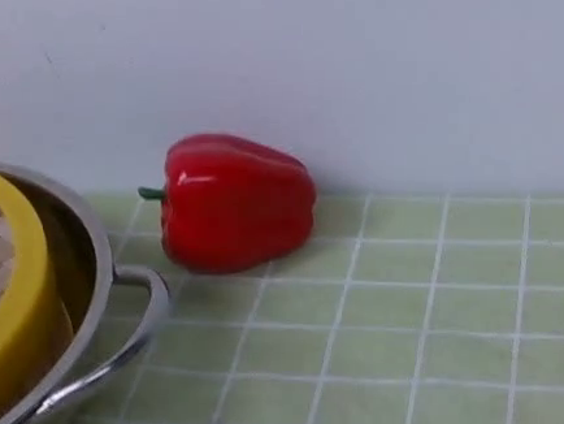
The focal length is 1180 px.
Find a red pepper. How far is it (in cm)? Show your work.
Location: (235, 211)
Endpoints: (162, 227), (304, 166)
Size in pixels = sqrt((304 - 162)^2 + (227 - 166)^2) = 155 px
Actual size: about 8.9 cm
Depth = focal length * actual size / size in pixels = 1180 * 8.9 / 155 = 67.8 cm
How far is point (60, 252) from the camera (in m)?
0.594
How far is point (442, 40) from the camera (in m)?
0.655
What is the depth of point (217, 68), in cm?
69.1
